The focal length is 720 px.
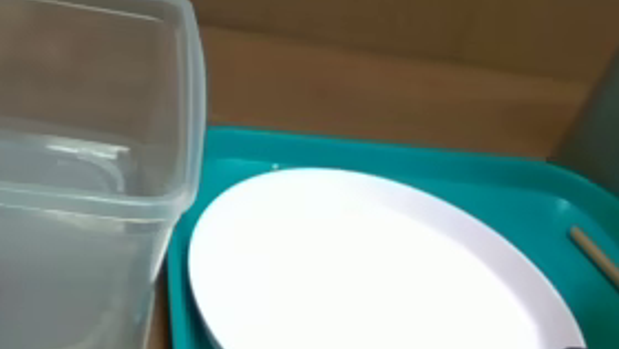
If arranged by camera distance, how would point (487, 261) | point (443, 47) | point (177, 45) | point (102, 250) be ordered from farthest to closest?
point (443, 47), point (487, 261), point (177, 45), point (102, 250)

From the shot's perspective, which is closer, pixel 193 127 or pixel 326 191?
pixel 193 127

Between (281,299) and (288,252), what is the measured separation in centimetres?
3.3

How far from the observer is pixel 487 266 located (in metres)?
0.397

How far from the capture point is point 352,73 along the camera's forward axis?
0.595 m

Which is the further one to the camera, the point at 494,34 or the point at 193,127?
the point at 494,34

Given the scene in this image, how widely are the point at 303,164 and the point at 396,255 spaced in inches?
3.51

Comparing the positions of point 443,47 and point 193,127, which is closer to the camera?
point 193,127

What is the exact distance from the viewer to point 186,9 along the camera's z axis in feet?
1.143

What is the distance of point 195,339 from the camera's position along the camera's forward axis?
0.314 metres

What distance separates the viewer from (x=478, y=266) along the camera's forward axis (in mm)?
397

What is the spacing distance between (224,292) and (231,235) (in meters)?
0.037

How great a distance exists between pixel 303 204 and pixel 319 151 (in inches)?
2.59

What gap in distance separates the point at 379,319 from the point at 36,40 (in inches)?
8.81

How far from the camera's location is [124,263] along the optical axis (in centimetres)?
23.7

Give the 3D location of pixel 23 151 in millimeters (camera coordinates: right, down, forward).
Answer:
(-159, -12, 381)

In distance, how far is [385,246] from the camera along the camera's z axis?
0.399 metres

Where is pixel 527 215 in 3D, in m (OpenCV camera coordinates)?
(0.133, 0.025, 0.476)

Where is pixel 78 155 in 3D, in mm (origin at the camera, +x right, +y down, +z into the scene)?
(-129, -10, 388)

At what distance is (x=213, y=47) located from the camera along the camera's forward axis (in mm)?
568

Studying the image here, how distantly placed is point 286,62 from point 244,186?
0.221m

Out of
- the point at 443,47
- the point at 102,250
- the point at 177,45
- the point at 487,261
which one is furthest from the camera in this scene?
the point at 443,47

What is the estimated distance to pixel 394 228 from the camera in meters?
0.409
